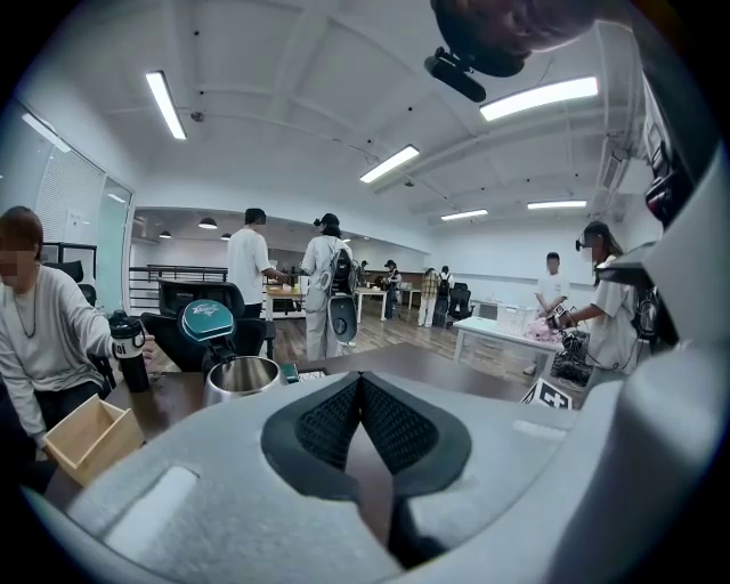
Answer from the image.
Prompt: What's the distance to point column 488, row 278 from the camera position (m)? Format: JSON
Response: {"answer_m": 4.49}

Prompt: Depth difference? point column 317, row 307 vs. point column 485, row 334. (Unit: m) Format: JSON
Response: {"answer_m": 0.37}

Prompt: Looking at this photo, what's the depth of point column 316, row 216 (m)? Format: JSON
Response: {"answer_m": 3.69}

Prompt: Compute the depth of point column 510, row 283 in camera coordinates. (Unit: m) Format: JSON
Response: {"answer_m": 3.99}

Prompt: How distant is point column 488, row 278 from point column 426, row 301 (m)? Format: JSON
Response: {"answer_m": 2.37}

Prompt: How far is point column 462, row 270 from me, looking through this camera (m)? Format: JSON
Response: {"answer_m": 5.08}

